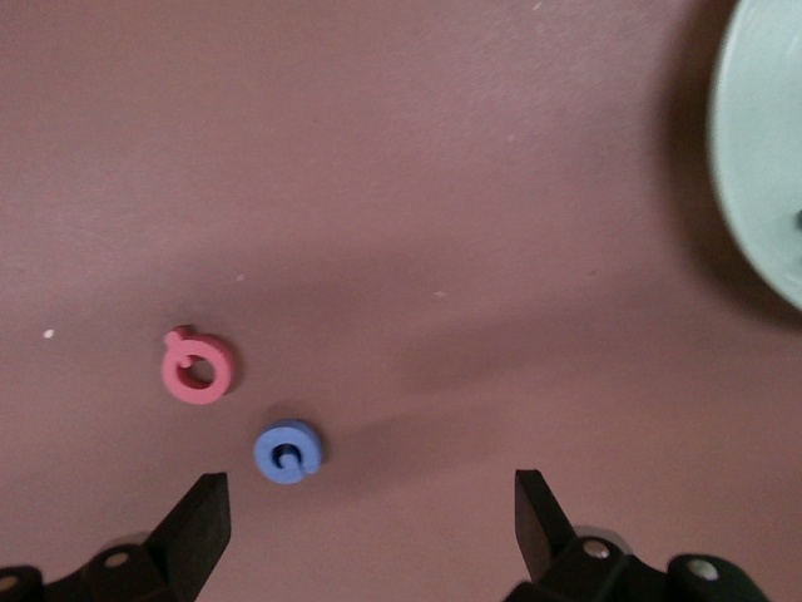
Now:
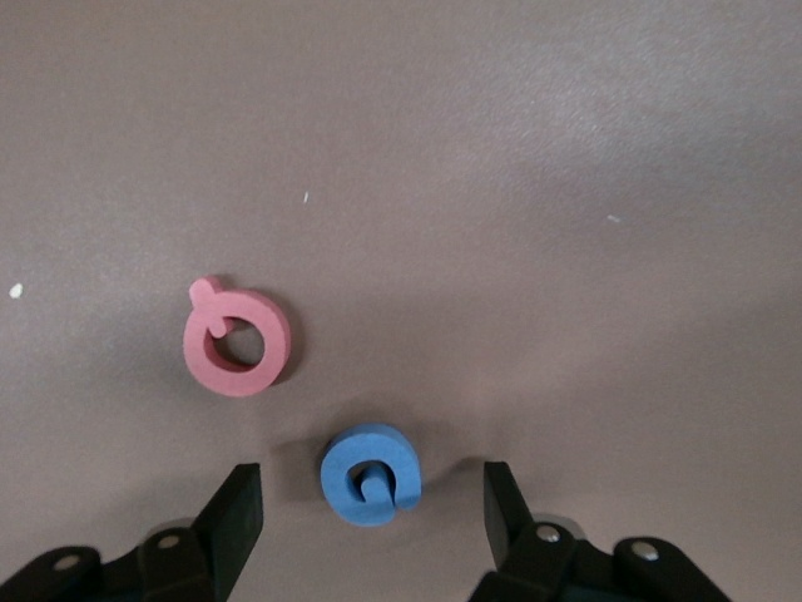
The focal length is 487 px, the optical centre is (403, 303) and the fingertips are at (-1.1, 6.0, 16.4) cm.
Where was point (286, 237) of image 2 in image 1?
[228, 302]
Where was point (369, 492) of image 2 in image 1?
[285, 463]
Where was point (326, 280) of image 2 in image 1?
[256, 329]
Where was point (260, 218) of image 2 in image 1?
[210, 290]
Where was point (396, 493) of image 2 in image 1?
[303, 463]
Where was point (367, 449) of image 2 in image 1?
[284, 437]
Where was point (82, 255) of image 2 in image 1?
[91, 311]
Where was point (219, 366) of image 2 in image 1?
[186, 385]
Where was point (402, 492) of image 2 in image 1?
[307, 462]
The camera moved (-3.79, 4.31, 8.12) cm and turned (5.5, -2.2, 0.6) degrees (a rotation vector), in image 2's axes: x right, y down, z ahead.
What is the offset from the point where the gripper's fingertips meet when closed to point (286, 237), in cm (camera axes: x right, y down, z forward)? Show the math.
In image 1: (228, 302)
Lens distortion: small
Without the rotation = (228, 302) rotated by (-5.5, 2.2, -0.6) degrees = (248, 350)
Disparity in y = 350 − 237 = 113 px
Pixels from centre = 350 − 303 = 47 px
Depth = (focal length × move down − pixels from centre × move ahead) ÷ disparity = (487 × 4.31 − 47 × 8.12) ÷ 113 = (2098.97 − 381.64) ÷ 113 = 1717.33 ÷ 113 = 15.2 cm
Right of the camera = (x − centre x) × depth ÷ focal length = (286 − 403) × 15.2 ÷ 487 = -3.7 cm
Down from the camera = (y − centre y) × depth ÷ focal length = (237 − 303) × 15.2 ÷ 487 = -2.1 cm
From the fingertips = (right, down, depth) − fingertips = (-3.7, -2.1, 15.2) − (-1.1, 6.0, 16.4) = (-2.6, -8.1, -1.2) cm
Would closing now pinch that exact spot? no
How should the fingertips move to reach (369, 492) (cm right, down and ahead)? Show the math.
In image 1: (285, 463)
Lens distortion: small
Without the rotation = (285, 463) rotated by (-5.5, 2.2, -0.6) degrees = (303, 516)
Disparity in x = 303 − 369 = -66 px
Pixels from centre = 303 − 403 = -100 px
Depth = (focal length × move right − pixels from centre × move ahead) ÷ disparity = (487 × (-3.79) − (-100) × 8.12) ÷ (-66) = (-1845.73 − (-812)) ÷ (-66) = -1033.73 ÷ (-66) = 15.7 cm
Right of the camera = (x − centre x) × depth ÷ focal length = (369 − 403) × 15.7 ÷ 487 = -1.1 cm
Down from the camera = (y − centre y) × depth ÷ focal length = (492 − 303) × 15.7 ÷ 487 = 6.1 cm
From the fingertips = (right, down, depth) − fingertips = (-1.1, 6.1, 15.7) − (-1.1, 6.0, 16.4) = (0.0, 0.1, -0.7) cm
Would closing now pinch that exact spot? yes
